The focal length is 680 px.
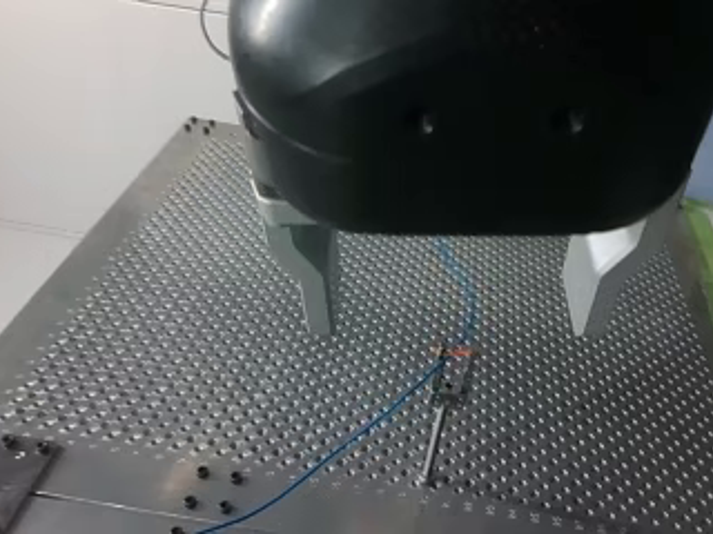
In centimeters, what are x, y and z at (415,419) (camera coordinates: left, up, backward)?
(-5.9, -15.3, -67.0)

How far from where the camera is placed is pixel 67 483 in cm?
58.8

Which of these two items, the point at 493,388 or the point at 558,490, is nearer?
the point at 558,490

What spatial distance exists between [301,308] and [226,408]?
16.7 cm

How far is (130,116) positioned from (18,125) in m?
0.31

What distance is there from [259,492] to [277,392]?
117 millimetres

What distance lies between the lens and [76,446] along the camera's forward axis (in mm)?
620

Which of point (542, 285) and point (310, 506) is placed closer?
point (310, 506)

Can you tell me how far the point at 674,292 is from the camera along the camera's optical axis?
0.88 metres

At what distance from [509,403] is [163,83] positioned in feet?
4.14

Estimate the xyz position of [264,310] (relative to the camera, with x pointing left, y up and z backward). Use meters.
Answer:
(0.106, -0.050, -0.785)

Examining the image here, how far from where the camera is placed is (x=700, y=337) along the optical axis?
806mm

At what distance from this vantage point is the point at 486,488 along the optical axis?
61.1 cm

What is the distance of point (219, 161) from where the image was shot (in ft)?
3.45

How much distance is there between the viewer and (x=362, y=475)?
2.015 feet

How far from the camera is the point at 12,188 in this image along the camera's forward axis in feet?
6.25

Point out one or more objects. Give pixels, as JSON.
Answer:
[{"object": "cable", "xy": [370, 428]}]

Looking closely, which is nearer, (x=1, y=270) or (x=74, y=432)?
(x=74, y=432)
